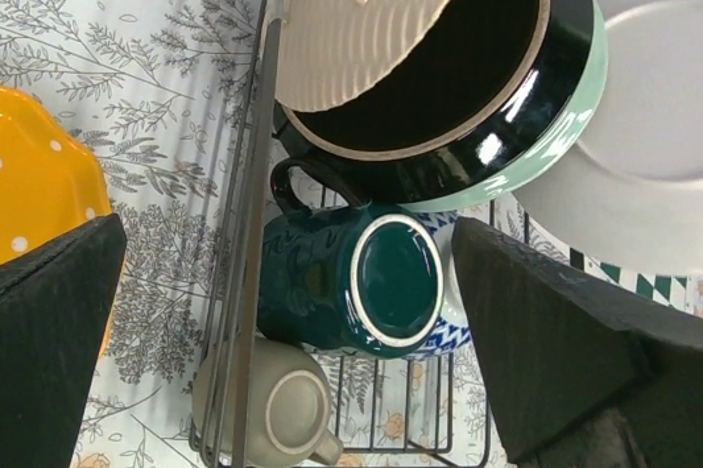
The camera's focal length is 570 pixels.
is the robot hand on the right or left of the teal mug @ (356, 277) in this shot?
Answer:
Left.
Which way does the small grey cup @ (277, 415) have to go in the picture to reach the teal mug @ (356, 277)? Up or down?
Answer:
Up.
If the gripper were moved 3.3 cm forward, would its fingertips stop short of the teal mug @ (356, 277)?
Answer:
Yes.
